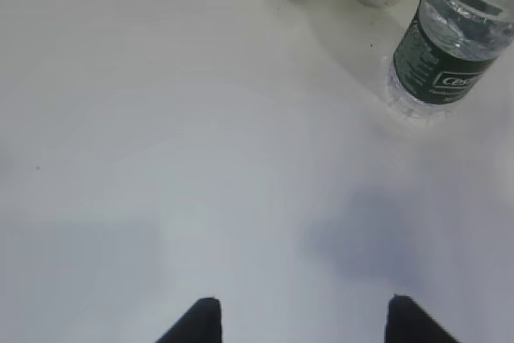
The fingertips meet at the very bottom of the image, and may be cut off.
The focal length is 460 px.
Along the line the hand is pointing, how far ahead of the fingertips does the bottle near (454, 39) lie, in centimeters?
18.3
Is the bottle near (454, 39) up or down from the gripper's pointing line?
up
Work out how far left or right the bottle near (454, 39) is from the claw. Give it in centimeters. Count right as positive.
+8.8
